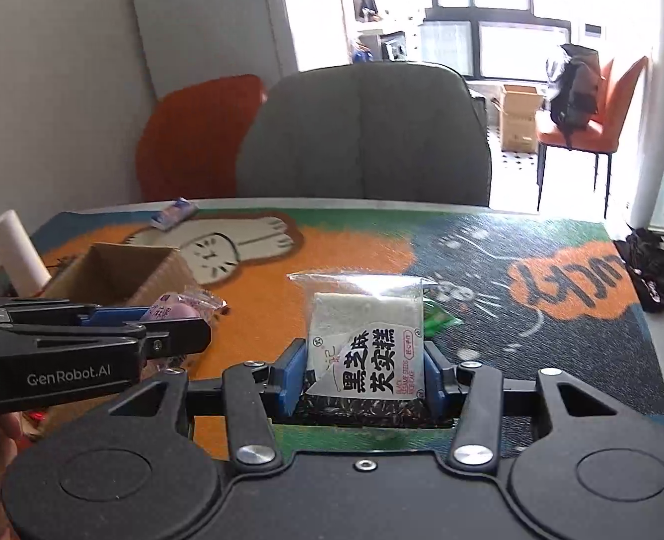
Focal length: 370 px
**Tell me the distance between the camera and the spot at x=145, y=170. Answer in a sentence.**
I'd estimate 93.2 cm.

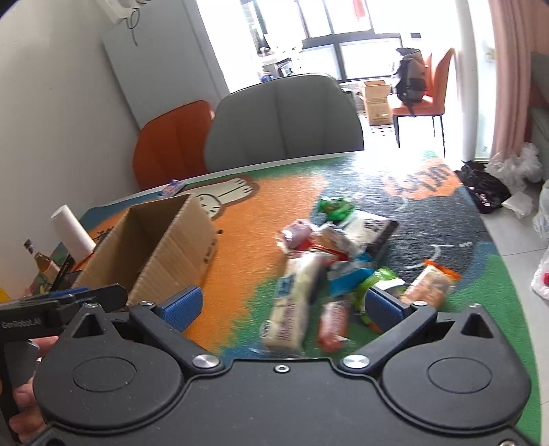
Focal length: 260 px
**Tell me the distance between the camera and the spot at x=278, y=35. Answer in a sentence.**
I'd estimate 240.6 cm.

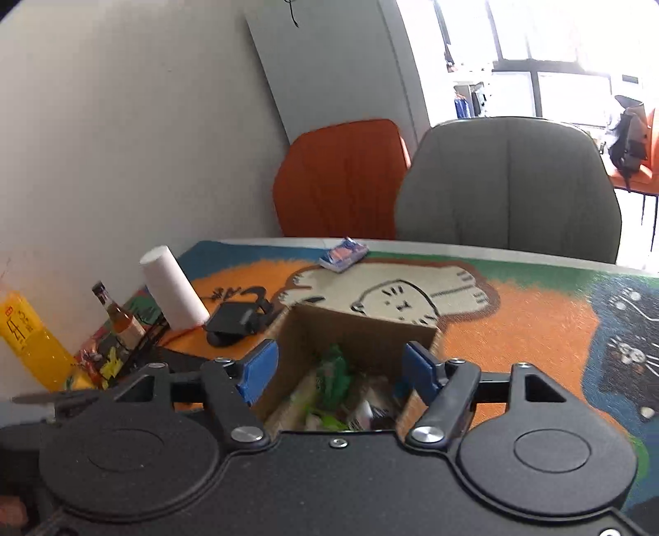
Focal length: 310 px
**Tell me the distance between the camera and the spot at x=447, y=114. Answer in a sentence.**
I'd estimate 92.0 cm.

